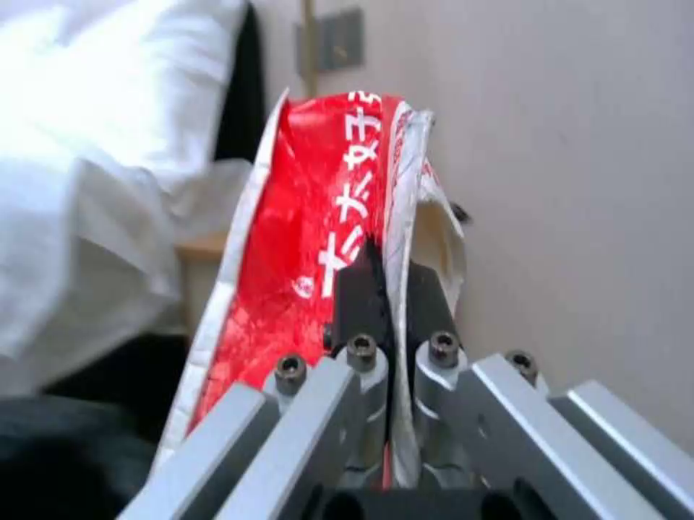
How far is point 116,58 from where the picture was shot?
0.71 metres

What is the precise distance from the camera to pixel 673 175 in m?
0.59

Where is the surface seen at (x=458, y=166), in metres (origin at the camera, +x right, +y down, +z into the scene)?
(0.233, -0.148, 0.745)

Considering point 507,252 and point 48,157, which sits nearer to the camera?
point 48,157

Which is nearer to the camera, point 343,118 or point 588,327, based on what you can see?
point 343,118

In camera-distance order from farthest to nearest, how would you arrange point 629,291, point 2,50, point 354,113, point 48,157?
point 2,50, point 629,291, point 48,157, point 354,113

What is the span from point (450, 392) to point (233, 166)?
781 millimetres

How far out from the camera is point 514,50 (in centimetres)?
66.6

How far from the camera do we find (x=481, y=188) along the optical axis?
732 mm

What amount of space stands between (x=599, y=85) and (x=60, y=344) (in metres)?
0.86

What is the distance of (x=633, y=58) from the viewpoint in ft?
1.93

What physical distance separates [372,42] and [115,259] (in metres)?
0.62

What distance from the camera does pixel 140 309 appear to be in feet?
1.56

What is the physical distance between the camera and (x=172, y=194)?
62.3cm

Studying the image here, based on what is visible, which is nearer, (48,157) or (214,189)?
(48,157)

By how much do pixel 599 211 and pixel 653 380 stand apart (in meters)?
0.25

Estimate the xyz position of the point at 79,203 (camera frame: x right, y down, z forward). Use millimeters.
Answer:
(-293, -46, 378)

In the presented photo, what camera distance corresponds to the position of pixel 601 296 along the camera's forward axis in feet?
2.17

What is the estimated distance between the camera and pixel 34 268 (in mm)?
365

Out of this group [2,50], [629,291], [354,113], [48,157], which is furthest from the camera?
[2,50]

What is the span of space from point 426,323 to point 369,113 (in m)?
0.09

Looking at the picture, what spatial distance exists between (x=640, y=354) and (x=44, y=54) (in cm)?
130.0

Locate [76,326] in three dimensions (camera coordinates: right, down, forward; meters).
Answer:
(-0.321, 0.059, 0.409)
